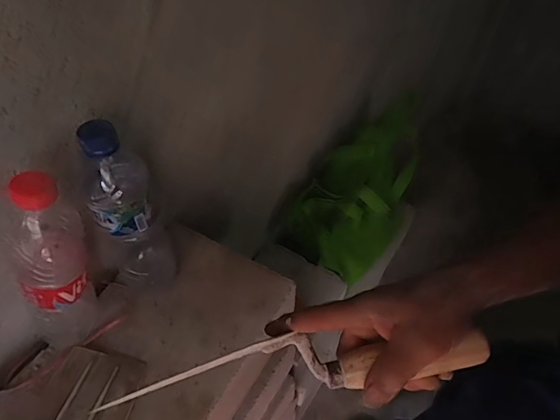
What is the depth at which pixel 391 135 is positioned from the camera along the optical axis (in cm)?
86.7

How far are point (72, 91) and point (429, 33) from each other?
135.4 centimetres

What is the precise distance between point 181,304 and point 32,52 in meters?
0.302

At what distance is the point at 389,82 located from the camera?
1.681m

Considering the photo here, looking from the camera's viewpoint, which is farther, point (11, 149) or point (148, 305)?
point (148, 305)

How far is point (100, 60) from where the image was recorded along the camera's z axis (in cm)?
38.0

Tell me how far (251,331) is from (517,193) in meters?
1.972

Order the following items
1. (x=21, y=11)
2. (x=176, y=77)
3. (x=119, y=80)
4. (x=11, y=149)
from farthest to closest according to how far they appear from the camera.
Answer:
(x=176, y=77), (x=119, y=80), (x=11, y=149), (x=21, y=11)

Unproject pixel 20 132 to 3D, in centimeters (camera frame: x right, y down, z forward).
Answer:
(-21.9, -6.6, 35.0)

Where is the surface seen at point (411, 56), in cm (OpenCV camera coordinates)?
(48.1, -56.0, 151.6)

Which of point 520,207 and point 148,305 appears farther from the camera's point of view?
point 520,207

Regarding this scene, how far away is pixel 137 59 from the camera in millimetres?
430

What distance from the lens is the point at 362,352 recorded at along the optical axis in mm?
331

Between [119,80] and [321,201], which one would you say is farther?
[321,201]

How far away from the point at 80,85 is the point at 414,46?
136.1cm

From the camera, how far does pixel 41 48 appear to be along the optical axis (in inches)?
13.02

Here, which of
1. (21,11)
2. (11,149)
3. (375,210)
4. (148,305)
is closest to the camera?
(21,11)

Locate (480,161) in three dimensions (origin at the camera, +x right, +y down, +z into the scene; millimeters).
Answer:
(945, -226, 1957)

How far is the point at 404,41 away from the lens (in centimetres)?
141.2

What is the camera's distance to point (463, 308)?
319mm

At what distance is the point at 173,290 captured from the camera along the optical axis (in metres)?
0.505

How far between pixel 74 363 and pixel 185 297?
134 millimetres

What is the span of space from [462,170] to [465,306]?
179.9 cm
